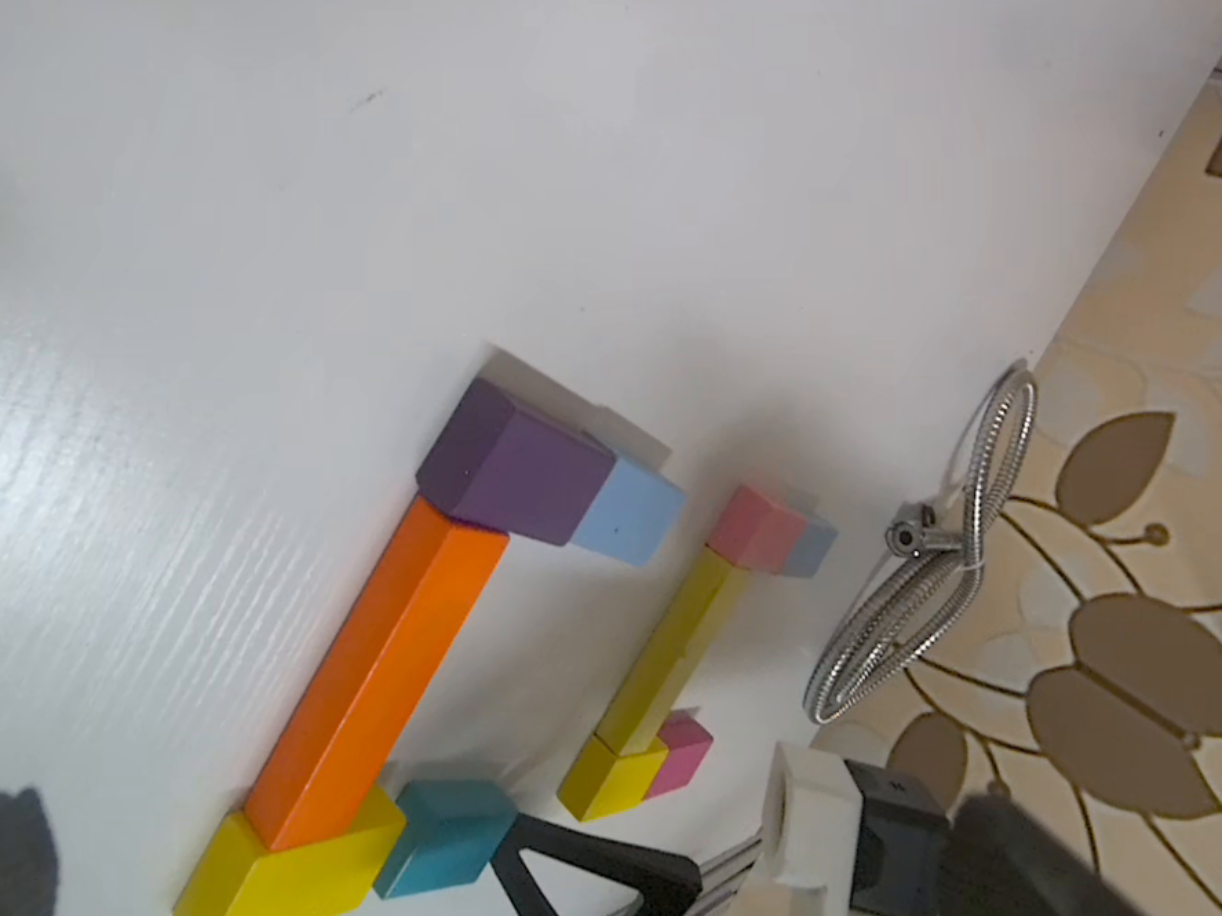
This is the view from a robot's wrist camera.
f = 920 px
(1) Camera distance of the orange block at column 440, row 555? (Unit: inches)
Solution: approx. 8.9 inches
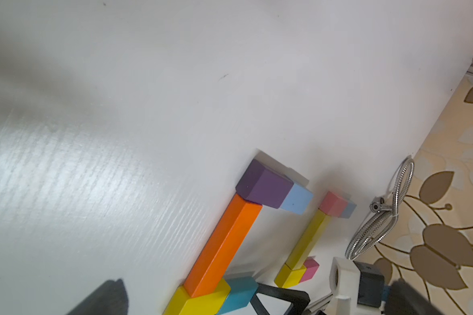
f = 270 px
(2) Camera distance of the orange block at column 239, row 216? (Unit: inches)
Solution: approx. 8.8 inches
